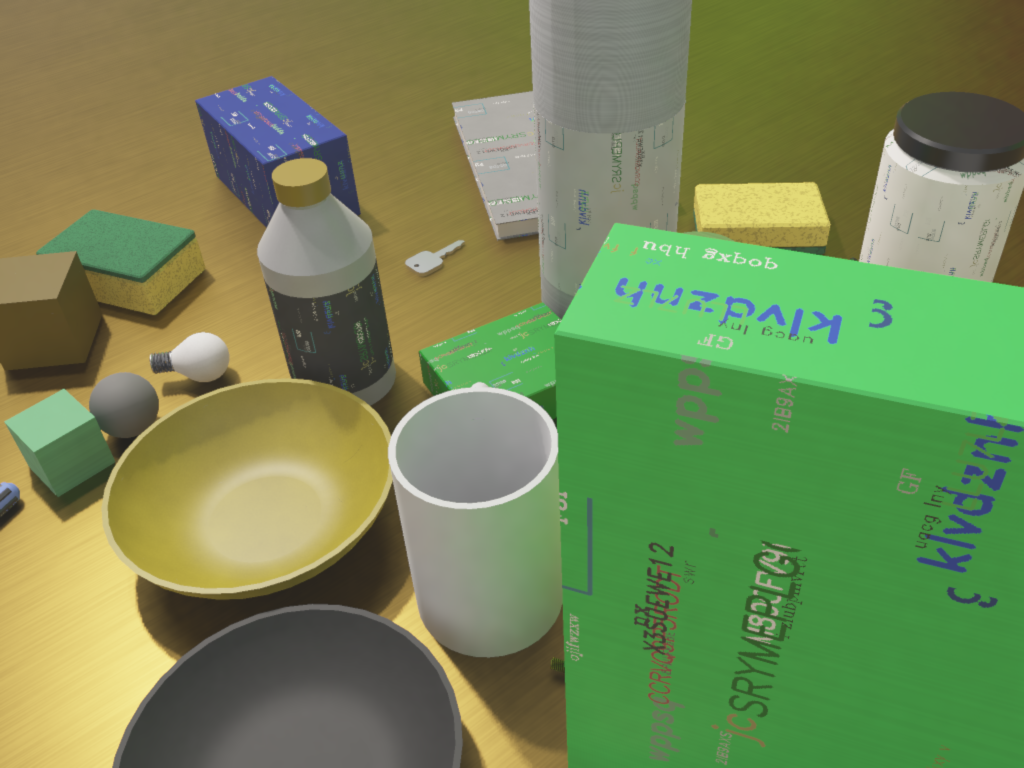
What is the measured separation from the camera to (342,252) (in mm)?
552

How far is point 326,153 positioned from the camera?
74.2cm

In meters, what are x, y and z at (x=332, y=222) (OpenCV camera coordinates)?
(-0.099, -0.089, 0.549)

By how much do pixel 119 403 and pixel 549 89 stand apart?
308 millimetres

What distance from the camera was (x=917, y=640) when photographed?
27.5 cm

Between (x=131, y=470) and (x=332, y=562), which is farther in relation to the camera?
(x=131, y=470)

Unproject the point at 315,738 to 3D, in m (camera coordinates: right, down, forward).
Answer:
(-0.089, 0.161, 0.450)

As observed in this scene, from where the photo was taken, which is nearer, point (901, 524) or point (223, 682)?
point (901, 524)

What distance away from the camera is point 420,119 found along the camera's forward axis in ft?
2.975

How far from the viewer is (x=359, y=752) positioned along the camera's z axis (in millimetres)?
444

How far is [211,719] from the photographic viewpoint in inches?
17.89

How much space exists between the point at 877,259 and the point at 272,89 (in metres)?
0.489

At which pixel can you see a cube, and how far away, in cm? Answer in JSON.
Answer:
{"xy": [60, 442], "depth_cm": 56.1}

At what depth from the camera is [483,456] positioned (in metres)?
0.491

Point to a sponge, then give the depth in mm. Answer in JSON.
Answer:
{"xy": [764, 215], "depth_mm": 710}

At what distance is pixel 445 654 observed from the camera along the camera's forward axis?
1.587 feet

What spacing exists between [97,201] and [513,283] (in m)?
0.375

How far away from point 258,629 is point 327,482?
0.377ft

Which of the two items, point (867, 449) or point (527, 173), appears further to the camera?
point (527, 173)
